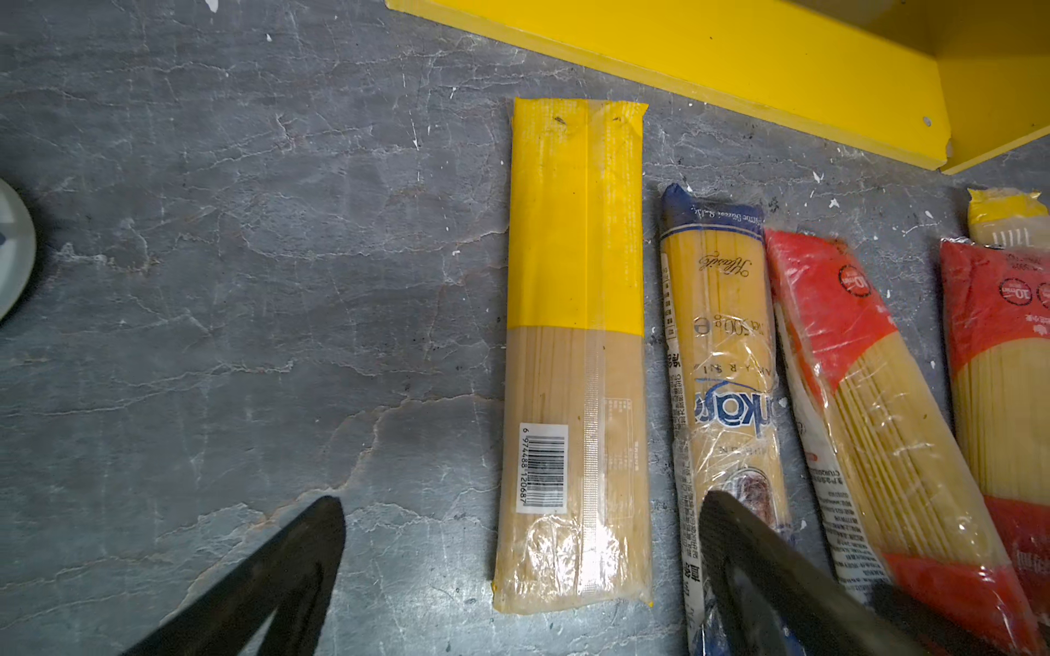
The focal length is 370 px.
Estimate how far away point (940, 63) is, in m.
0.354
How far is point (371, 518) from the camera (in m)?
0.180
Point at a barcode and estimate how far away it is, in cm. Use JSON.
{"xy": [544, 438], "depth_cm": 18.1}
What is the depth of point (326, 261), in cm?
19.8
